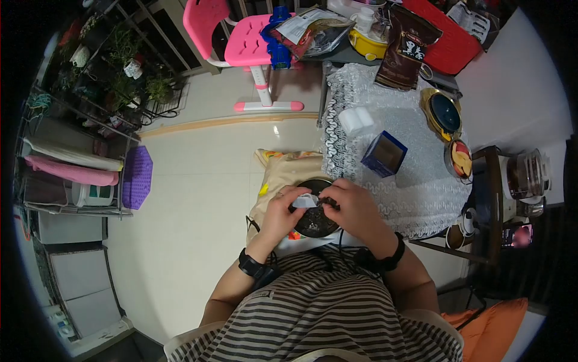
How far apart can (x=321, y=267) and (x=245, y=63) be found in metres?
0.726

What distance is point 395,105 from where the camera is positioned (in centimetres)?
48.1

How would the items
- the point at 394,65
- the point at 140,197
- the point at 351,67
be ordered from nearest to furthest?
the point at 394,65, the point at 351,67, the point at 140,197

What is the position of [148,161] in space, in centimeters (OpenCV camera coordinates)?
(-106.5, -14.8, 102.3)

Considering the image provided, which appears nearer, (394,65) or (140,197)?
(394,65)

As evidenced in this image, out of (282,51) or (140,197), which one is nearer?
(282,51)

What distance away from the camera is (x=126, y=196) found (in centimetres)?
97.2

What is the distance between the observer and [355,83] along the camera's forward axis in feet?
1.573

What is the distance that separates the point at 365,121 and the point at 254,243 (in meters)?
0.388

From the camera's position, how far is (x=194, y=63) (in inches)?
37.08

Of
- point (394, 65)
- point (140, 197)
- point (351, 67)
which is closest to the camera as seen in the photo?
point (394, 65)

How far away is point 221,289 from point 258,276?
0.092 meters

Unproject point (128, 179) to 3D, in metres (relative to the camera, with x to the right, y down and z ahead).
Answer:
(-1.345, -0.020, 1.033)

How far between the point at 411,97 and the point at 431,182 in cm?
28.8

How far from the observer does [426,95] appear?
0.463 meters

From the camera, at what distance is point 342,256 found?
1.430 ft

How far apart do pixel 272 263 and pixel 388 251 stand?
0.901ft

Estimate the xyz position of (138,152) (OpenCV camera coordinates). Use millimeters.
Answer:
(-1203, -227, 1027)

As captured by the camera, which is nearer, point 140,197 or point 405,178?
point 405,178

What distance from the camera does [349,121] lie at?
16.83 inches

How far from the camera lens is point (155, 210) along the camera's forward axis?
1032mm

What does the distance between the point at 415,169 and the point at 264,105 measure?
0.824 metres

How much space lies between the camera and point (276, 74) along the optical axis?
1.056m
